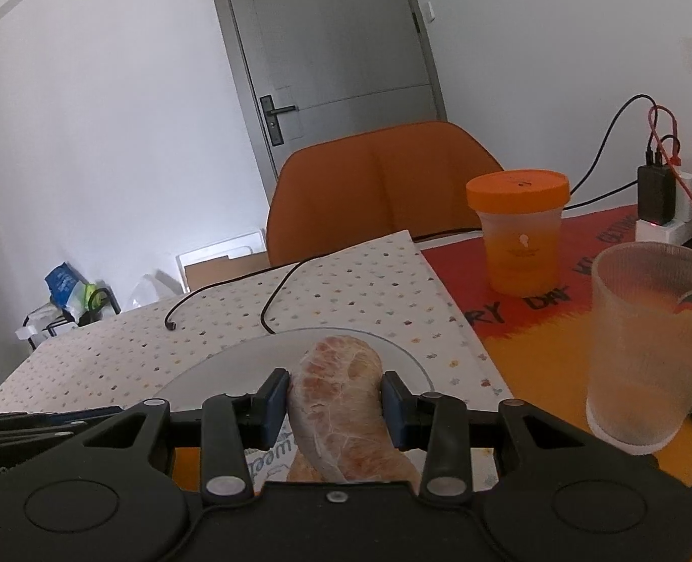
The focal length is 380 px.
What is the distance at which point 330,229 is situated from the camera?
2.289 feet

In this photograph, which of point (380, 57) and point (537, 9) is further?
point (380, 57)

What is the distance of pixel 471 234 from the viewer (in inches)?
20.55

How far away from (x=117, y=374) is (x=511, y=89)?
1.20 meters

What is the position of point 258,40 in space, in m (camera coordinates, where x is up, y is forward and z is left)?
(1.074, 1.397, 0.381)

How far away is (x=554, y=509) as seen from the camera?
4.5 centimetres

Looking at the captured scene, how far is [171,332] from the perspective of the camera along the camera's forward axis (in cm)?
44.2

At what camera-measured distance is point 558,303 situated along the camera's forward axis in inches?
12.31

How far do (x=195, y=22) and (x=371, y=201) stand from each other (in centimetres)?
140.9

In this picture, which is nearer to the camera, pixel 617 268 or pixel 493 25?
pixel 617 268

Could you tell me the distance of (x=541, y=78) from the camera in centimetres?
79.4

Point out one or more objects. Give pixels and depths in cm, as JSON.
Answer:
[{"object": "peeled citrus segment", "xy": [341, 408], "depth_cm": 11.3}, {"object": "frosted cup", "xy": [650, 343], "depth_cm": 12.5}, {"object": "orange-lidded jar", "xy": [517, 232], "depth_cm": 30.9}, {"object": "plate", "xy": [226, 363], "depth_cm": 28.7}]

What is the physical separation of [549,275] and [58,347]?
72.5 centimetres

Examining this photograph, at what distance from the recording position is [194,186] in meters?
1.63

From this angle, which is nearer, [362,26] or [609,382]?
[609,382]

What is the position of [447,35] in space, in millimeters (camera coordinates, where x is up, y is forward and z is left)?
(987, 1240, -411)

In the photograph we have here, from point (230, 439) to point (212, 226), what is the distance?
5.846ft

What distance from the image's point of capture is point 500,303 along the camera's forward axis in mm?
340
